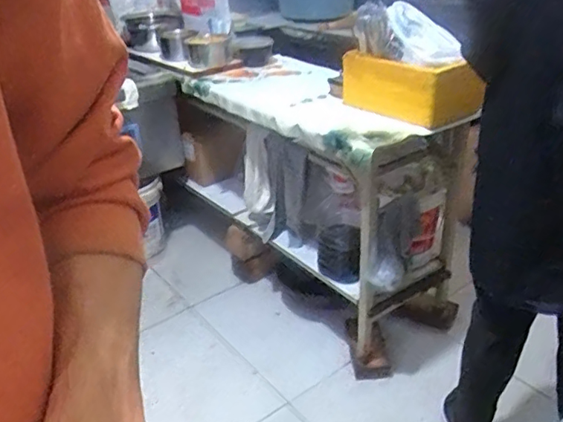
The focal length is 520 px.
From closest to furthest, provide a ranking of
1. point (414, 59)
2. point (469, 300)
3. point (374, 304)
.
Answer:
point (414, 59) → point (374, 304) → point (469, 300)

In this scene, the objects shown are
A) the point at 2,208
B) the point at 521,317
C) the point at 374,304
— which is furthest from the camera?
the point at 374,304

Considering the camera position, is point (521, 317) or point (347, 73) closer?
point (521, 317)

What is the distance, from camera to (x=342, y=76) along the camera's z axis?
1650mm

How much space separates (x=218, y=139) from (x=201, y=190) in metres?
0.25

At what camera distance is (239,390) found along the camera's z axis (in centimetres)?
163.6

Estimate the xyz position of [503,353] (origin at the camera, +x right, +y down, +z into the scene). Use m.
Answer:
(0.545, 0.349, 1.285)

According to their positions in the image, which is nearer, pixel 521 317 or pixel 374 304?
pixel 521 317

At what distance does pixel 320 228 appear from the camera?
1.70 m

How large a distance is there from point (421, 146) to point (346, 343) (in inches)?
27.96

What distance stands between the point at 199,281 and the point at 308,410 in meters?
0.73

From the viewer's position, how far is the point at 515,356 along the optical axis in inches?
49.68

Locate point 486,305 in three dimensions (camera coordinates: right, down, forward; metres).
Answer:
(0.489, 0.227, 1.254)

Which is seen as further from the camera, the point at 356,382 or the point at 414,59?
the point at 356,382

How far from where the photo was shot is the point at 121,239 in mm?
361

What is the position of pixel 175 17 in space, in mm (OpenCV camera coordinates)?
(-474, -869, 2351)

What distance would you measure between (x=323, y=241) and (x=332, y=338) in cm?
37.2

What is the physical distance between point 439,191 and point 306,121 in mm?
462

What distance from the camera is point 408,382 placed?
1605mm

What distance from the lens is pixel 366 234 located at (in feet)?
4.86

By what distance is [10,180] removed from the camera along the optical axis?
0.25m

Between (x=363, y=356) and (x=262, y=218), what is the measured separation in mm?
610

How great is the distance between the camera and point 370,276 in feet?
4.78
